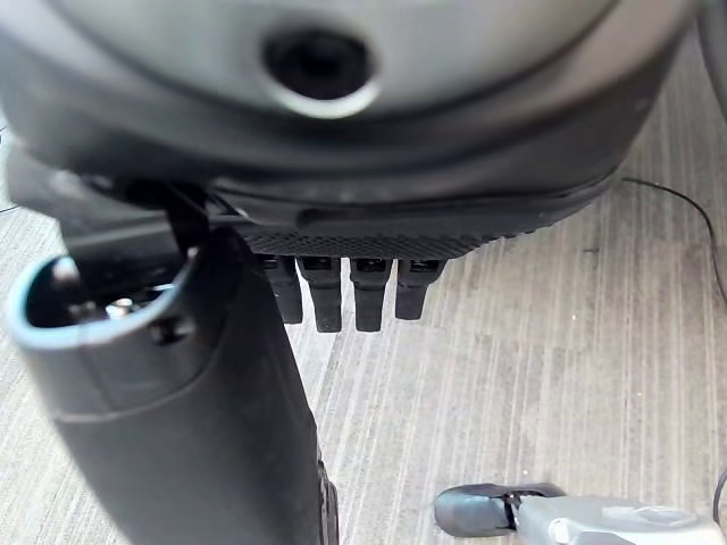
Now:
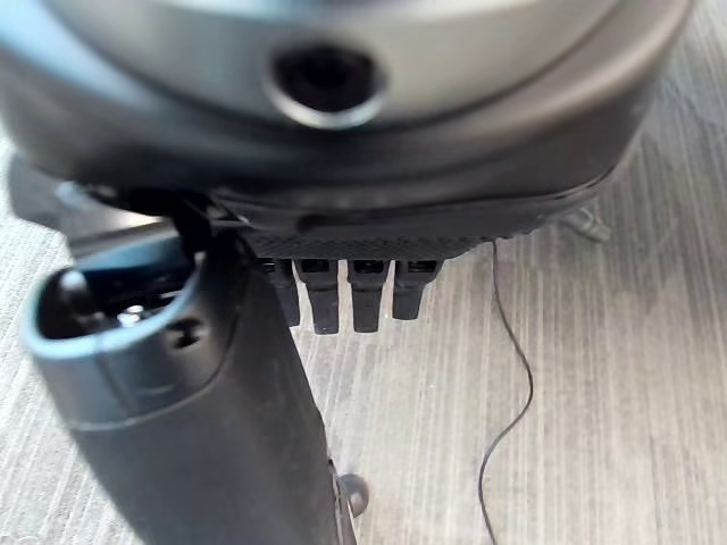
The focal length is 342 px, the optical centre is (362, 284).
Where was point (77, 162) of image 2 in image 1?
on the gripper
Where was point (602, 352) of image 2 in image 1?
out of view
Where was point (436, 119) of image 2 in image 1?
moved
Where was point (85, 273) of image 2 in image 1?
on the gripper
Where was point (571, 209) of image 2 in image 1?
on the gripper
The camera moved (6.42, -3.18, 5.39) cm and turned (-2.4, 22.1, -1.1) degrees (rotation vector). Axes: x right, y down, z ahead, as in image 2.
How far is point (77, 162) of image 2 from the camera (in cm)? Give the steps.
Same point in image 1: it moves with the camera, so can't triangulate
Depth ≈ 4.7 cm
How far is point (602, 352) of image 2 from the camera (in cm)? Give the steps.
Same point in image 1: out of view, so can't triangulate
Depth ≈ 67.9 cm
